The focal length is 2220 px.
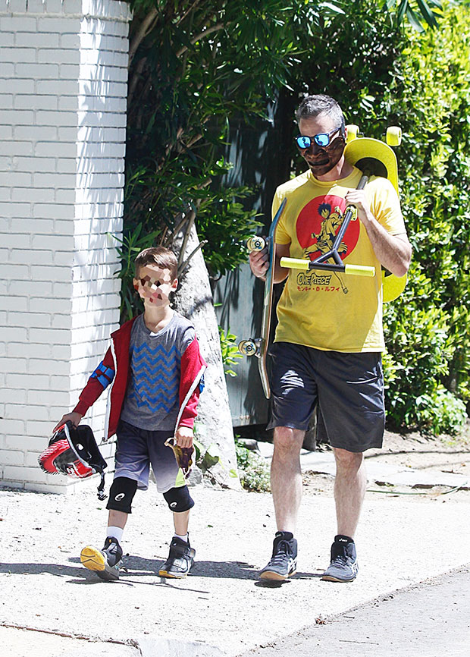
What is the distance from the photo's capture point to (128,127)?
43.3 feet

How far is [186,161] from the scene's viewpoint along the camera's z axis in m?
13.2

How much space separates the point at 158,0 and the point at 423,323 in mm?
5454

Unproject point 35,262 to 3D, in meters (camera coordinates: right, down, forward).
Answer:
(-1.08, -0.35, 11.98)

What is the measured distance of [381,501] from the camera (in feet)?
43.3

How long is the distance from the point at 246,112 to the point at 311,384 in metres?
4.75

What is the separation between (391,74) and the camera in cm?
1650

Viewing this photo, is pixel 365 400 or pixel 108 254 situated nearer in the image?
pixel 365 400

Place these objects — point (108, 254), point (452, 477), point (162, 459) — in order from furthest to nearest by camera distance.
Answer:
1. point (452, 477)
2. point (108, 254)
3. point (162, 459)

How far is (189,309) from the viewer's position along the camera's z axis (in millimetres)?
13789

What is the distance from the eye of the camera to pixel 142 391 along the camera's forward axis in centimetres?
959

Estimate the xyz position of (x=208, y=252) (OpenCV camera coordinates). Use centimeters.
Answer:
(-18, -50, 1453)

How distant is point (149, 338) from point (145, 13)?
380cm

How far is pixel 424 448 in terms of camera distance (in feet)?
56.6

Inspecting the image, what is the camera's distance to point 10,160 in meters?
12.0

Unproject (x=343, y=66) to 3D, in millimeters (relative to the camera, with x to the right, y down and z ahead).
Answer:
(801, -1942, 16437)

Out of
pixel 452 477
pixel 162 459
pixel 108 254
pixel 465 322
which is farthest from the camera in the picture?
pixel 465 322

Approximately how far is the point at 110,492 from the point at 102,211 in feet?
10.2

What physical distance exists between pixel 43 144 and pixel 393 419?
6.54m

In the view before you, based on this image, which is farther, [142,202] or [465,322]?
[465,322]

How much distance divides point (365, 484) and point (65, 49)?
3.23 metres

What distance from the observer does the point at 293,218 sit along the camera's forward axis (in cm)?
1005

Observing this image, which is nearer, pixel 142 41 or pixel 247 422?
pixel 142 41
